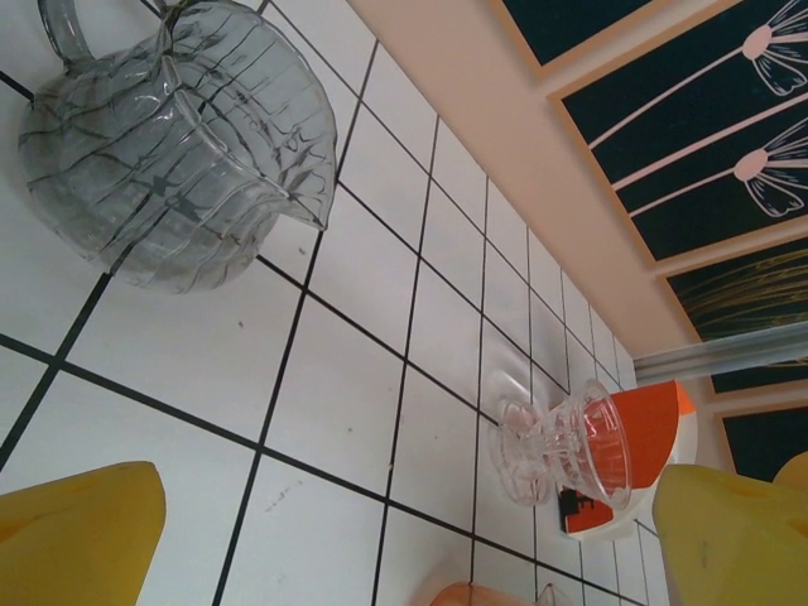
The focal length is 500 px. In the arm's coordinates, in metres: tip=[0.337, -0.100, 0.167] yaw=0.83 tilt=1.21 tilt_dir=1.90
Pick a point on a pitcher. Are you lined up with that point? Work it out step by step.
Pitcher: at (178, 140)
Going straight down, the gripper lands at: (66, 530)
Error right in the picture ≈ -0.031 m (measured in the arm's xy plane; from this camera angle, the point appears right of the landing spot)
Error up in the picture ≈ 0.115 m
Picture right, in the arm's axes = (cos(yaw), sin(yaw)) = (cos(0.83), sin(0.83)) = (0.675, 0.738)
Picture up, in the arm's axes = (-sin(yaw), cos(yaw)) = (-0.738, 0.675)
Move = error right * picture right + error up * picture up = -0.031 * (0.675, 0.738) + 0.115 * (-0.738, 0.675) = (-0.106, 0.055) m
Target = tip + move = (0.337, -0.100) + (-0.106, 0.055) = (0.231, -0.045) m
Length of the move = sqrt((-0.106)^2 + 0.055^2) = 0.119 m
Lined up (within 0.02 m)? 0.119 >= 0.02, so no
